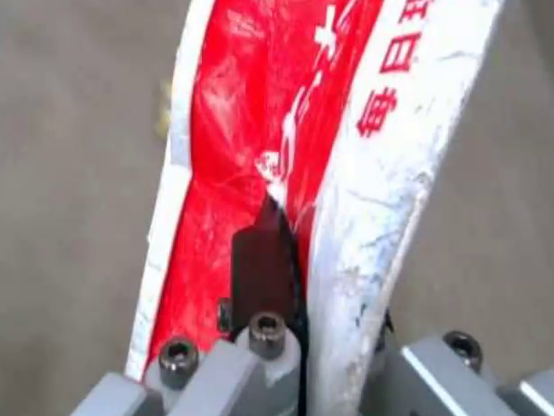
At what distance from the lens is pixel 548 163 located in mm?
482

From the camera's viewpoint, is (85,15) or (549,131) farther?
(85,15)

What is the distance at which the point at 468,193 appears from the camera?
477mm

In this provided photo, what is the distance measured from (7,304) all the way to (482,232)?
1.701 feet

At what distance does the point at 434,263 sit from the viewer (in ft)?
1.472

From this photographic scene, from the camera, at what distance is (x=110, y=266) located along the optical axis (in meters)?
0.487

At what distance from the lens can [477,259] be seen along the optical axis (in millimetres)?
445

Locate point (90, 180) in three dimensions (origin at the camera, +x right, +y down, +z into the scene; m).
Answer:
(-0.237, -0.026, 0.543)

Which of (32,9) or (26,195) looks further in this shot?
(32,9)

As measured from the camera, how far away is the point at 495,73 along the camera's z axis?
1.774 feet

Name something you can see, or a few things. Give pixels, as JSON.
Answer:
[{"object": "carton", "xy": [300, 100]}]

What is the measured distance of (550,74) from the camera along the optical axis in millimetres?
531

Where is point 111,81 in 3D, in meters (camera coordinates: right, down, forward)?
(-0.236, -0.135, 0.616)

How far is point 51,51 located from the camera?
66.2 cm

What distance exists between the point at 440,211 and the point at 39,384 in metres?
0.438

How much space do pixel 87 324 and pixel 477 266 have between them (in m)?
0.402

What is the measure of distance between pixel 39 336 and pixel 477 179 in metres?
0.487
